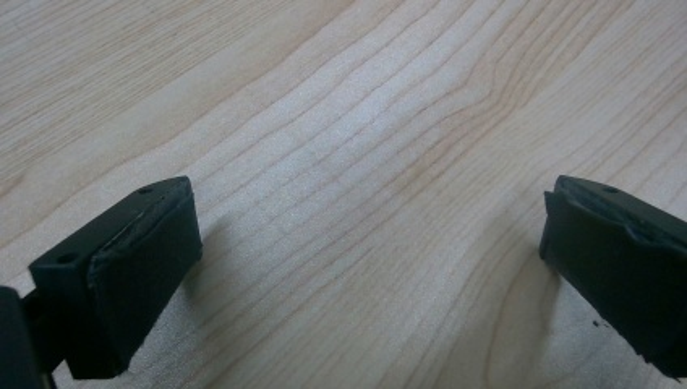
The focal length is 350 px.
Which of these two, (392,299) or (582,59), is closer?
(392,299)

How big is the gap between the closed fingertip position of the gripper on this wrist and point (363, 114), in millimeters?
28

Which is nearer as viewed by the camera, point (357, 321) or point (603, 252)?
point (603, 252)

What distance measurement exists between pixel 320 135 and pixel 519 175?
62 millimetres

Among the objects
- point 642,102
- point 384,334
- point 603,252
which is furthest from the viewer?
point 642,102

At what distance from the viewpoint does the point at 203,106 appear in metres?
0.12

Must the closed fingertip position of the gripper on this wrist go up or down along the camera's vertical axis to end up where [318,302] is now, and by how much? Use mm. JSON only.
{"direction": "down", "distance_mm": 26}

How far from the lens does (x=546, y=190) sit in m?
0.10

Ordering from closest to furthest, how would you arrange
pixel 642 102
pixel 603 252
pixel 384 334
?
pixel 603 252 → pixel 384 334 → pixel 642 102

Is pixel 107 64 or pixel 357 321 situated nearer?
pixel 357 321

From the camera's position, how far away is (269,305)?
3.64 inches

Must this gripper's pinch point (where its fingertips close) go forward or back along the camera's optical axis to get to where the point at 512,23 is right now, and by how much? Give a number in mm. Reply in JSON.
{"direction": "forward", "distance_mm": 18}

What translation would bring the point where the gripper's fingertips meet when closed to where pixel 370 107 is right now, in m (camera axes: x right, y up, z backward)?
(-0.001, 0.030, -0.003)

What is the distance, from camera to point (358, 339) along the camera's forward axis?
90 millimetres

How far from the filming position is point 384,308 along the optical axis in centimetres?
9.2

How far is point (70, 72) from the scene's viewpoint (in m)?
0.12

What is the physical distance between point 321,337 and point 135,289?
4.6cm

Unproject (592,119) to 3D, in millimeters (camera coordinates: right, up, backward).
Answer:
(81, 25, -114)

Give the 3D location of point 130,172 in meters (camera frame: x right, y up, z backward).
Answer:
(-0.065, 0.007, -0.106)

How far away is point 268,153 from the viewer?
109mm

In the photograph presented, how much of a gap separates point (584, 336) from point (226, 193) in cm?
10.5

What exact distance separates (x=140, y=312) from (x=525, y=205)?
0.10m

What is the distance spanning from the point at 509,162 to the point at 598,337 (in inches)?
2.06

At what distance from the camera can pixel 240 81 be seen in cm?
11.9

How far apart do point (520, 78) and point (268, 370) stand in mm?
120

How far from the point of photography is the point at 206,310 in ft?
0.30

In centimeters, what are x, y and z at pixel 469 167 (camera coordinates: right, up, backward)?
(3.8, 0.8, -10.8)
